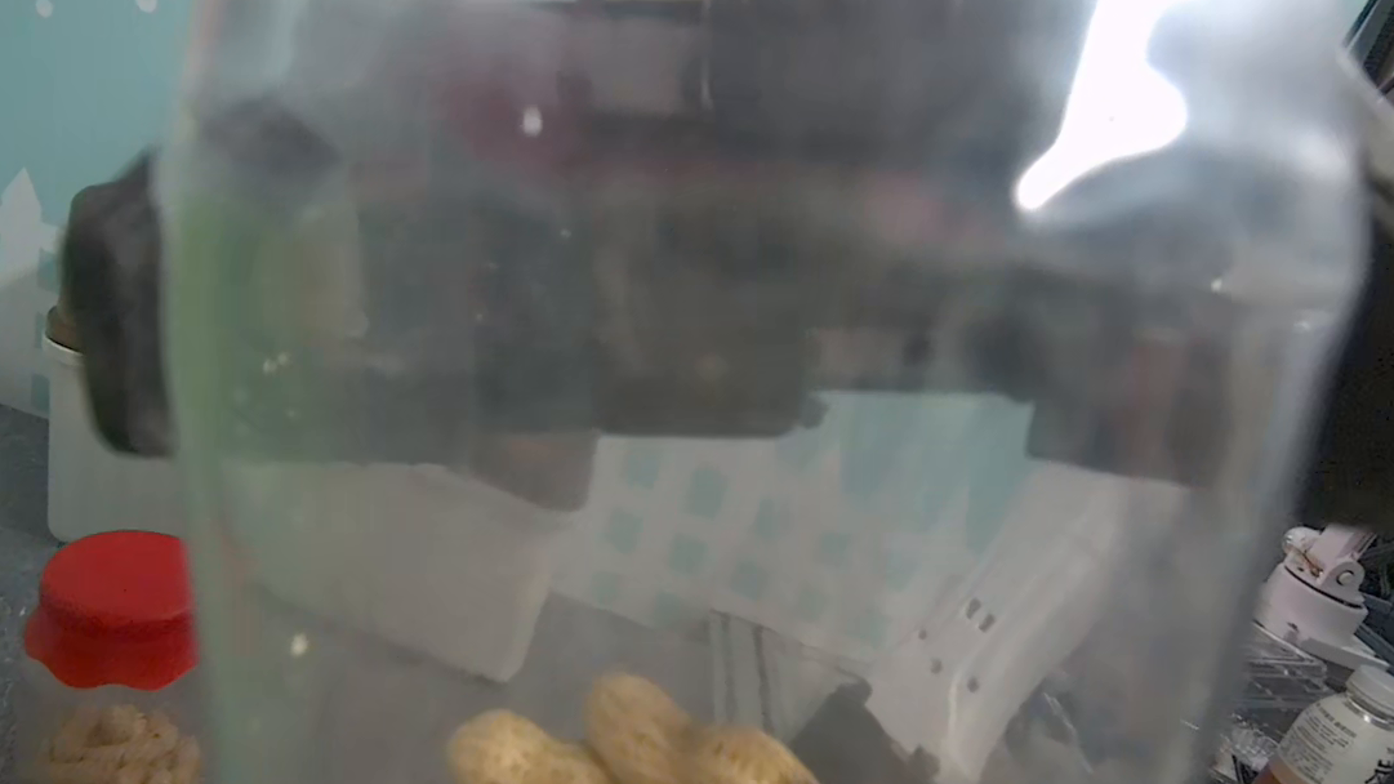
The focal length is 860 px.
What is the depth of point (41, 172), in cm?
65.7
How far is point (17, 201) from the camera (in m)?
0.664
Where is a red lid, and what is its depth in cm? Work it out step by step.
Pixel: (112, 623)
Endpoints: (110, 533), (110, 684)
Span in the image = 684 − 533 = 151 px
Physical span ≈ 6.2 cm
Distance from the camera = focal length × physical span / span in the image = 860 × 6.2 / 151 = 35.3 cm
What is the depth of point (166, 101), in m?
0.630
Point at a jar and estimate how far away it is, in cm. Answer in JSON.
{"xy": [105, 725], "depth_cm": 34.9}
